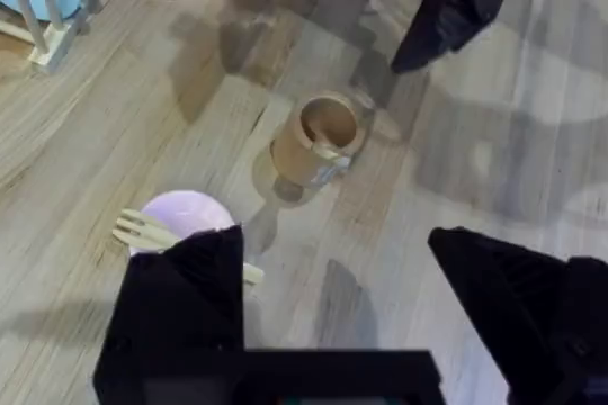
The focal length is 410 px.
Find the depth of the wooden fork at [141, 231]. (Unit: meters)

That's 0.29 m.

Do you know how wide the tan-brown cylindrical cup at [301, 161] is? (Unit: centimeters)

I'd put it at 6 cm.

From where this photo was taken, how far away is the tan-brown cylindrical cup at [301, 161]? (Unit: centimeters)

32 cm from the camera.

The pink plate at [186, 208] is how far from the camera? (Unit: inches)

Maybe 12 in.

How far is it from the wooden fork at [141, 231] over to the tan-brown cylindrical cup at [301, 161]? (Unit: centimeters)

Roughly 13 cm in a straight line.

